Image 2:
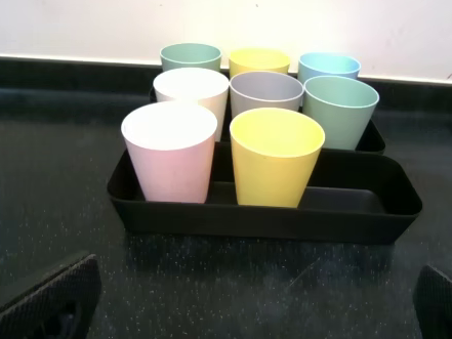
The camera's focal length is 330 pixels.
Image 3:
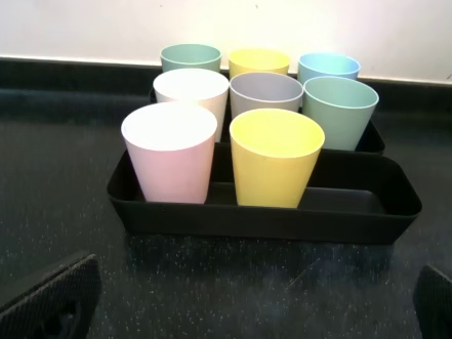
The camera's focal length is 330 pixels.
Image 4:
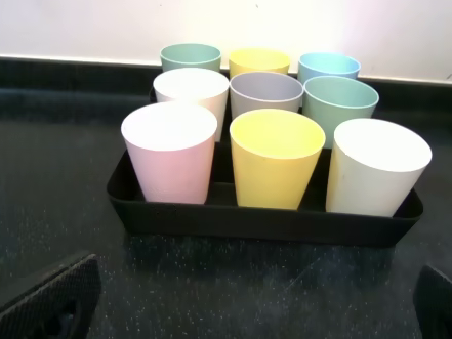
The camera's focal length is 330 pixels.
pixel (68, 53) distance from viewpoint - 480 millimeters
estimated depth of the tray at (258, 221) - 269 millimeters
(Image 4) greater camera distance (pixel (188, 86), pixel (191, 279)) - pixel (188, 86)
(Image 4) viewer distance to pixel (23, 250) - 275 millimeters
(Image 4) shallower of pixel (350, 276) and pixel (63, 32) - pixel (350, 276)
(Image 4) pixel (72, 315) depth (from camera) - 87 millimeters
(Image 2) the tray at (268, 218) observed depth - 266 millimeters
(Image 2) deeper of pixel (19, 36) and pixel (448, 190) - pixel (19, 36)
